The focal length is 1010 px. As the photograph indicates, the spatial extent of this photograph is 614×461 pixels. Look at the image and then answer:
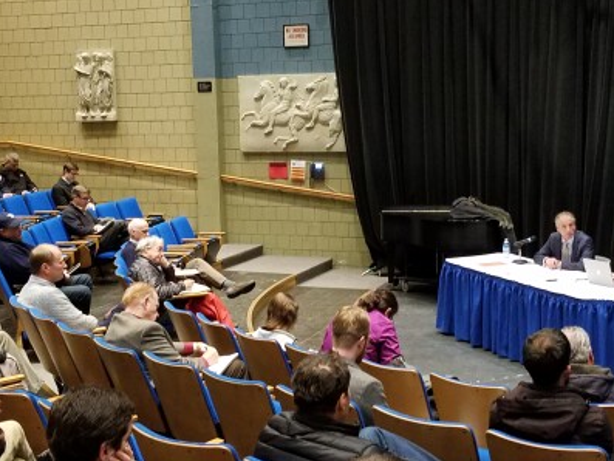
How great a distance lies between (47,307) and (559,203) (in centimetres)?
584

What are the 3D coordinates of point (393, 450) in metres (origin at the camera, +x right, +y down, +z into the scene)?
(0.29, 0.75, 3.44)

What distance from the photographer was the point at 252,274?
439 inches

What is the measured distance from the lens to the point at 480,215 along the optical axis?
959 centimetres

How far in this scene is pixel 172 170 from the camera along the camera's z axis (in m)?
12.7

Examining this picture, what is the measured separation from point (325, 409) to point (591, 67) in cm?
723

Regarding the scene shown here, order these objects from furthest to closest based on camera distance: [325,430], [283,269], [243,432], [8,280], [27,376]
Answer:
[283,269], [8,280], [27,376], [243,432], [325,430]

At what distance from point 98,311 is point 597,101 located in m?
5.06

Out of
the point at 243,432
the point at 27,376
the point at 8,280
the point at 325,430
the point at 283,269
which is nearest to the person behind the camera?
the point at 325,430

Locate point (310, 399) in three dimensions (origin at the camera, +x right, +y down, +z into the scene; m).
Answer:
(0.01, 0.55, 3.29)

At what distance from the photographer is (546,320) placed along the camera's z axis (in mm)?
6951

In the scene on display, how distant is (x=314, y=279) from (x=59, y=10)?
16.7 ft

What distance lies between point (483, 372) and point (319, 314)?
89.1 inches

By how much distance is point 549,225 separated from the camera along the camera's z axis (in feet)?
33.5

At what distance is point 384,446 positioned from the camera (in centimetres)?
339

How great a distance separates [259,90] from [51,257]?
6.36m

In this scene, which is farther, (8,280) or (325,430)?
(8,280)

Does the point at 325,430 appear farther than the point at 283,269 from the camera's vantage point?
No

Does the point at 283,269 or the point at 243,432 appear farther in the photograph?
the point at 283,269

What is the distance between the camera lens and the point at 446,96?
10868 mm

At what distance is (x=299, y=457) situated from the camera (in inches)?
128

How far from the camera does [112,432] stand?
261 centimetres

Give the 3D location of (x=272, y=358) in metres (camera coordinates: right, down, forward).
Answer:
(-0.17, 0.64, 5.09)
